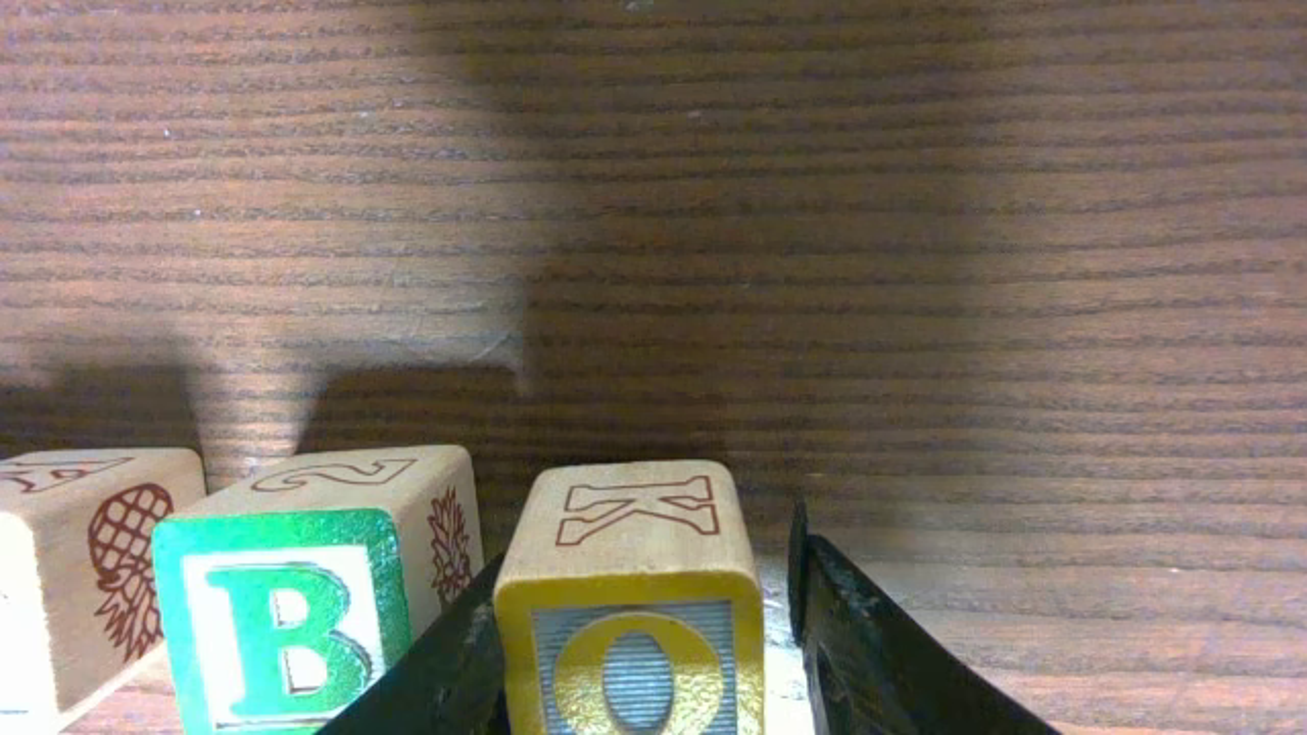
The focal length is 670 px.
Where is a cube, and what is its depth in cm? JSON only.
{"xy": [627, 591], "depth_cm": 7.2}
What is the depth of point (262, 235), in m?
0.103
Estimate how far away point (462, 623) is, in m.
0.074
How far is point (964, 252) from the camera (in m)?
0.100
